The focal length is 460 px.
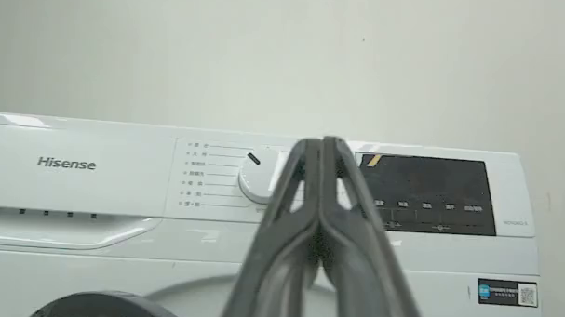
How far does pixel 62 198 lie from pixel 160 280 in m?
0.125

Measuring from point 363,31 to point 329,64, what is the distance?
0.113m

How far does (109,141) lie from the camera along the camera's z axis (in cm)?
49.1

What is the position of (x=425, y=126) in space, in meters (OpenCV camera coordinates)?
(0.320, -0.069, 0.990)

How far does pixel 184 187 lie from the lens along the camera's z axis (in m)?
0.478

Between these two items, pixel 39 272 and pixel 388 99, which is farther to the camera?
pixel 388 99

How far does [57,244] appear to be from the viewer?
0.455 m

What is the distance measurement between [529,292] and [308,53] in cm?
71.3

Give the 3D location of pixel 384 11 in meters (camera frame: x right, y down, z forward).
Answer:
(0.238, -0.345, 1.028)

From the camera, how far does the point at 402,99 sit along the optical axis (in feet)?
3.261

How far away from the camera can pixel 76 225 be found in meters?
0.462

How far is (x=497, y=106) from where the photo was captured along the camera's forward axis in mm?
986

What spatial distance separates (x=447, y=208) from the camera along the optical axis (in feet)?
1.556

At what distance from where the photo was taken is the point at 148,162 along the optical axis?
0.486 metres

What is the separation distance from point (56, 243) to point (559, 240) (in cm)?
96.3

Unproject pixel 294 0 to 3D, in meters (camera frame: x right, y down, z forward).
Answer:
(0.027, -0.373, 1.052)

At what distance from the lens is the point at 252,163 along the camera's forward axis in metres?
0.484

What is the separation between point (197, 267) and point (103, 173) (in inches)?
5.30

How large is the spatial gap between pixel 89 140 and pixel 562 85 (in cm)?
96.6

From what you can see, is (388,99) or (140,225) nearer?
(140,225)

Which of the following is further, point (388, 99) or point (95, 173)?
point (388, 99)
